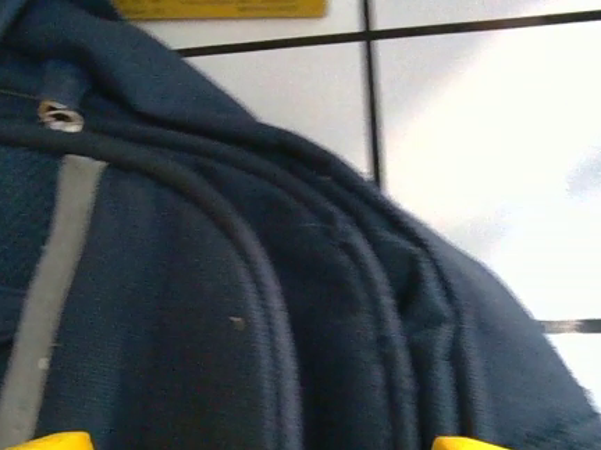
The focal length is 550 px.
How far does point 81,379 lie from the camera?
9.8 centimetres

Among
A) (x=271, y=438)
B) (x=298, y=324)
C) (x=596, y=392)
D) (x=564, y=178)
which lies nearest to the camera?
(x=271, y=438)

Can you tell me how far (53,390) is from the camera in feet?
0.32

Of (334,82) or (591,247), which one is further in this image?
(334,82)

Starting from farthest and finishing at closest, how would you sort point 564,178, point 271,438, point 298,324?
point 564,178 > point 298,324 > point 271,438

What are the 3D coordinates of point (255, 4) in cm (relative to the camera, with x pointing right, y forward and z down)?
(-1.6, 19.3, -7.5)

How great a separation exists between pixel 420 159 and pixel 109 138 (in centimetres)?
9.6

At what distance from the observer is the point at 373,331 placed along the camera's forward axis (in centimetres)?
10.4

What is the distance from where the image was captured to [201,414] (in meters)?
0.09

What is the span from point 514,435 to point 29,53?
0.16 meters

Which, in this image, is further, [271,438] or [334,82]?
[334,82]

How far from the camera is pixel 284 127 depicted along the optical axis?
18.3cm

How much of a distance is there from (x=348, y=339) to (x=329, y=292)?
1.1 centimetres

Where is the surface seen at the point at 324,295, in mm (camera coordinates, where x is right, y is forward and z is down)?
(5, 110, 14)

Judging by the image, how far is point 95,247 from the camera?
0.359 feet

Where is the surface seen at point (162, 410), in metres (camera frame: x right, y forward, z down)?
(-0.025, 0.097, 0.034)

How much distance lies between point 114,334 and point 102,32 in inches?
3.94

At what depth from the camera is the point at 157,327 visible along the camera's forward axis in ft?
0.34

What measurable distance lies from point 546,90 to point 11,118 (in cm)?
15.6

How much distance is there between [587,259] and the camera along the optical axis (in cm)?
16.2

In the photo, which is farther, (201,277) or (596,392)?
(596,392)

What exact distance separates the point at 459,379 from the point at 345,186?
5.0 cm

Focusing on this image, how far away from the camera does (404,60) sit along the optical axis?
188mm
